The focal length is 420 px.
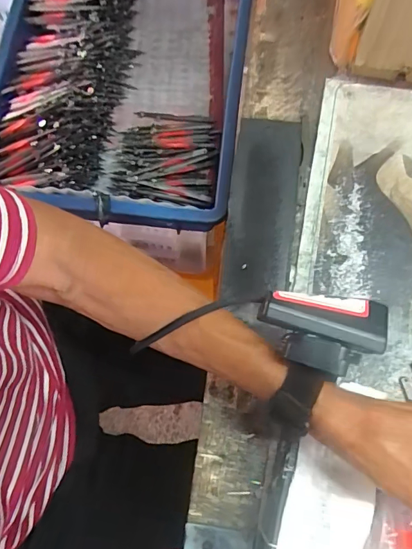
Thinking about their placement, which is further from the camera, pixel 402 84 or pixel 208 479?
pixel 402 84

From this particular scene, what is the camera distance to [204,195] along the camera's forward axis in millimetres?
498

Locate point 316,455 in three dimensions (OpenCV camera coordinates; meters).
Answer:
(0.077, 0.127, 0.298)

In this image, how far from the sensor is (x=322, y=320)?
0.235 meters

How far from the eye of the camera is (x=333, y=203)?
15.60 inches

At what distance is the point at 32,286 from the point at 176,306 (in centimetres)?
9.6

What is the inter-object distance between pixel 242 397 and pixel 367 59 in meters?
0.325

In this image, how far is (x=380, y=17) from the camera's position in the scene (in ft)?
1.184

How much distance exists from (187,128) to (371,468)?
430 mm

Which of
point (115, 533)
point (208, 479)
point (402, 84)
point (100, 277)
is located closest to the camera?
point (100, 277)

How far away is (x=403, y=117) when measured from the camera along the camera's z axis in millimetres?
422

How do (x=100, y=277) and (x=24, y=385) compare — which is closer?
(x=100, y=277)

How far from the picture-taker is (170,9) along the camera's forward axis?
1.866ft

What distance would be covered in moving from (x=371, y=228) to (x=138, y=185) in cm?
25.7

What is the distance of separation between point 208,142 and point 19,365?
32.8 centimetres

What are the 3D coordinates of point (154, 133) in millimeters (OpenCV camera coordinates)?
(-62, -170, 515)

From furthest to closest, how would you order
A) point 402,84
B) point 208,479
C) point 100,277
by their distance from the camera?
point 402,84 → point 208,479 → point 100,277

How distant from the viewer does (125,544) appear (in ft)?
1.526

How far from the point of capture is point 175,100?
1.792ft

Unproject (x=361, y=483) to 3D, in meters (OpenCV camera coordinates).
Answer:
(0.106, 0.143, 0.291)

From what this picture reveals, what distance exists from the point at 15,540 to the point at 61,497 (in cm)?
8.9

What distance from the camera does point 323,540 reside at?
283mm

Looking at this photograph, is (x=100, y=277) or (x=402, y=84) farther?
(x=402, y=84)
